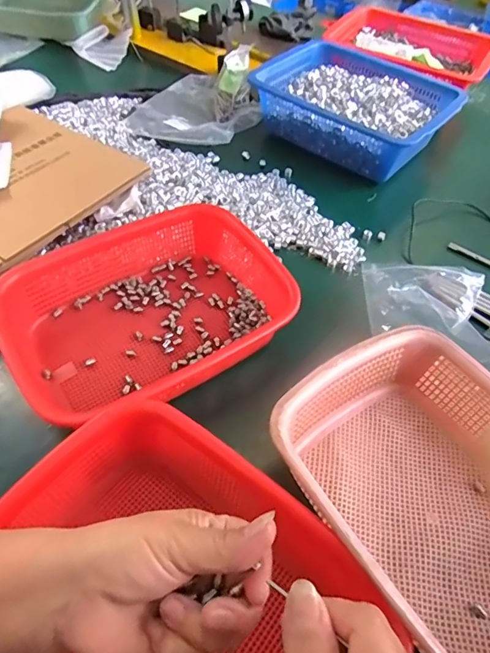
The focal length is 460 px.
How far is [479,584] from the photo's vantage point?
384mm

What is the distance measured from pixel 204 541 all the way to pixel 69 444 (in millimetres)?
179

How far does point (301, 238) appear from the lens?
64.4cm

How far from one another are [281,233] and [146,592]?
1.644 feet

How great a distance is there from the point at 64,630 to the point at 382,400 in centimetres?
35.3

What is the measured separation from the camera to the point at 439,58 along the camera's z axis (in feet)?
3.15

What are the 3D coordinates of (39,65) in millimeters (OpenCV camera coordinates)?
(-426, -542, 945)

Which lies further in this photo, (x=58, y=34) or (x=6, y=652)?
(x=58, y=34)

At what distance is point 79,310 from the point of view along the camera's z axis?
0.53 meters

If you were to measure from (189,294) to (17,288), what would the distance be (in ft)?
0.62

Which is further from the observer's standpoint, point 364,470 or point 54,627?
point 364,470

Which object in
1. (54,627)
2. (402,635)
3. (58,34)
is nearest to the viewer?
(54,627)

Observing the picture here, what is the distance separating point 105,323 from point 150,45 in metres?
0.77

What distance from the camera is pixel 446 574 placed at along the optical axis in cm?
39.4

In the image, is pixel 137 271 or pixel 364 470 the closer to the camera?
pixel 364 470

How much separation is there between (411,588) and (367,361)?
7.76 inches

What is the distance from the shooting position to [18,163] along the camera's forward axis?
0.63m

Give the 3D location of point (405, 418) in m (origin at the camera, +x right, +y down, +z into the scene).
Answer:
(0.169, 0.096, 0.479)

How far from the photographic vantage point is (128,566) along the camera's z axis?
235 mm

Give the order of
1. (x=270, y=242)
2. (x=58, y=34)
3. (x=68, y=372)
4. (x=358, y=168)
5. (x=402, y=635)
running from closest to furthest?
(x=402, y=635) < (x=68, y=372) < (x=270, y=242) < (x=358, y=168) < (x=58, y=34)

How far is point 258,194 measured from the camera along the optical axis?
68.7cm

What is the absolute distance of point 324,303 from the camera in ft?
1.94

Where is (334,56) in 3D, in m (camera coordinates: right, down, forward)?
(0.164, -0.496, 0.837)
